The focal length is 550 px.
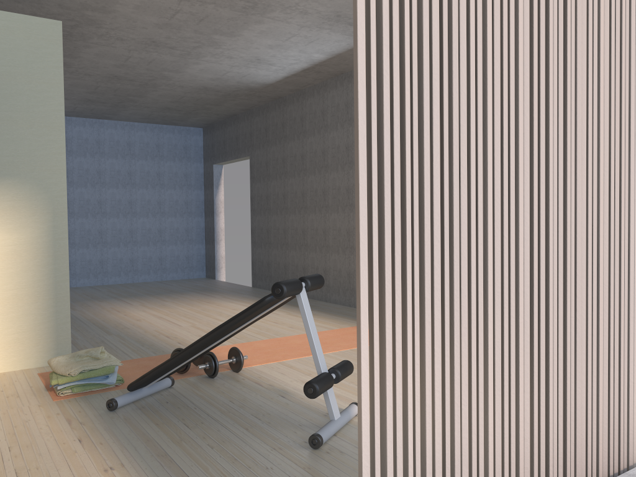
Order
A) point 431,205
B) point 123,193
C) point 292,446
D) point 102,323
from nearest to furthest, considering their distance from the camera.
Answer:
point 431,205 < point 292,446 < point 102,323 < point 123,193

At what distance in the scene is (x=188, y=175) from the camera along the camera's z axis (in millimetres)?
10030

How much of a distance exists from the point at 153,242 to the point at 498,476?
29.5 feet

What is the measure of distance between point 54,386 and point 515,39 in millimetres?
3151

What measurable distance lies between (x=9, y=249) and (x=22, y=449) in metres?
1.79

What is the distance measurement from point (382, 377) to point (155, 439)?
6.01 ft

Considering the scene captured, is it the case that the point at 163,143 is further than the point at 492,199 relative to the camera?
Yes

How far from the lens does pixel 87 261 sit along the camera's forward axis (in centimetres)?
911

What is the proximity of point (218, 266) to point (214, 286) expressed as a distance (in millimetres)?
1139

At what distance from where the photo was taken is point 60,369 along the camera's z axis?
3.34 meters

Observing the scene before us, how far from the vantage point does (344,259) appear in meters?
6.61

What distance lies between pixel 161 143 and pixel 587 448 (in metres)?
9.19

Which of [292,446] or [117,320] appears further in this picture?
[117,320]

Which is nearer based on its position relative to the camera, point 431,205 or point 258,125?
point 431,205

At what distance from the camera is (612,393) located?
65.1 inches

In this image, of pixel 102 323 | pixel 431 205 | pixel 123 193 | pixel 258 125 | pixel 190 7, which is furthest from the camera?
pixel 123 193

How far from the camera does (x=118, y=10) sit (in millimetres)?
4496

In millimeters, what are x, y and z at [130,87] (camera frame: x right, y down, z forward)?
(-2409, -1931, 7062)

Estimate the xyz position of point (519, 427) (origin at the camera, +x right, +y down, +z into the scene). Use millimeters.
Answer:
(516, 483, 1411)

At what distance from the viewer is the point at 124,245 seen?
9427mm

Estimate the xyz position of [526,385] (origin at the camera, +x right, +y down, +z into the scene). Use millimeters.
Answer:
(539, 380, 1424)

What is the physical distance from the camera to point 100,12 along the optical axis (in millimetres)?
4516

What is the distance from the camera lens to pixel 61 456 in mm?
2452
